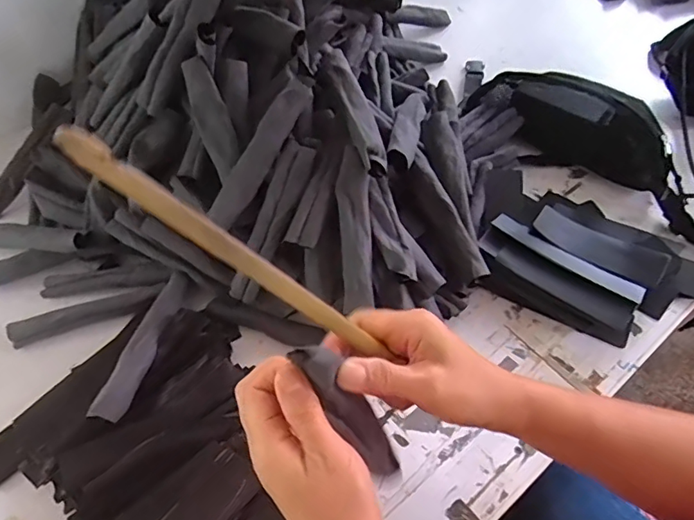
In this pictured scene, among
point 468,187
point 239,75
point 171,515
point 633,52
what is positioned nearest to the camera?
point 171,515

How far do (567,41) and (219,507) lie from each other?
1.14m

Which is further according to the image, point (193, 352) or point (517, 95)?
point (517, 95)

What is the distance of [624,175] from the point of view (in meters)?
0.69

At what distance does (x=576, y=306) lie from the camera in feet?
1.82

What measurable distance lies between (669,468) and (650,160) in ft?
1.45

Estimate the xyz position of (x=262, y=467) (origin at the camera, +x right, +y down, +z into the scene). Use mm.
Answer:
(-49, 122, 294)

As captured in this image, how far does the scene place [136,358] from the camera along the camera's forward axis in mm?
522

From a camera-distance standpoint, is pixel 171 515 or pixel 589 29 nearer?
pixel 171 515

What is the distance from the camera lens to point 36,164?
67.5 cm

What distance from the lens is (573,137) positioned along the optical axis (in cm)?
71.4

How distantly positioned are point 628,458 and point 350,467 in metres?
0.20

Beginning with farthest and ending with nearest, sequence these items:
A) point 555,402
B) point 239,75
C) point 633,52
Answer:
point 633,52, point 239,75, point 555,402

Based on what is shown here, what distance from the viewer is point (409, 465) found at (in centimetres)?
51.3

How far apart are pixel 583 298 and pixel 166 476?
0.46m

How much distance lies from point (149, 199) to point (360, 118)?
0.34 m

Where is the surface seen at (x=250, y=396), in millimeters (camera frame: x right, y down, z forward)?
(-61, 86, 315)

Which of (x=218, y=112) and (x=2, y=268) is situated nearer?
(x=218, y=112)

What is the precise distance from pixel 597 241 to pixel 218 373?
0.47 m

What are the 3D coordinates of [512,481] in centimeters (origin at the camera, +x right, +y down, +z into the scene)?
(16.5, 22.1, 50.0)

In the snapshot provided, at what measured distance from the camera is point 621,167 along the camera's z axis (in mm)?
683

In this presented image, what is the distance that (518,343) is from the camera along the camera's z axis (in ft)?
1.90

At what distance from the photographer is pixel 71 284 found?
634 mm
